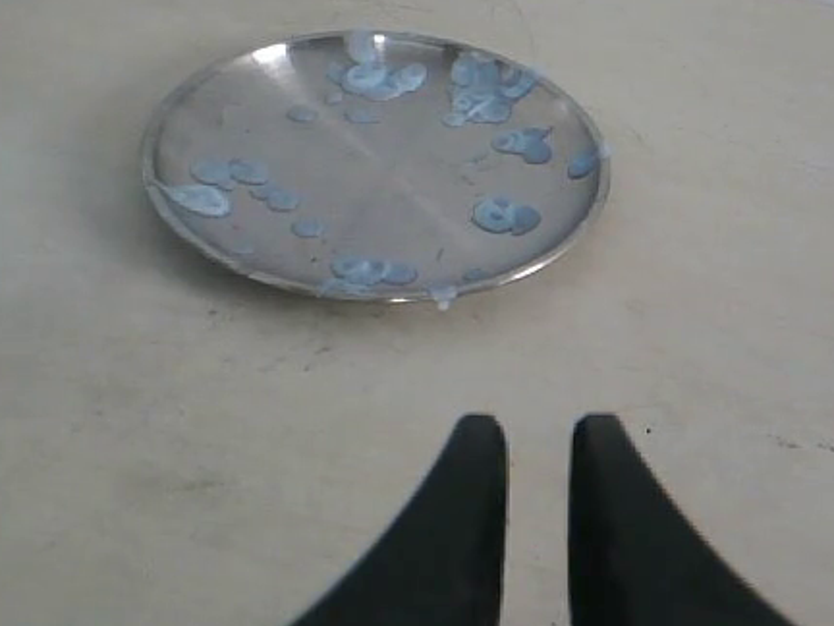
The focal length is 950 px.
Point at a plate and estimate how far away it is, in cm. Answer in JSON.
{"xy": [336, 165], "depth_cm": 43.7}
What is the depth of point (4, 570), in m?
0.268
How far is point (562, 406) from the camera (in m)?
0.341
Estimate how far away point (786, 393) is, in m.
0.360
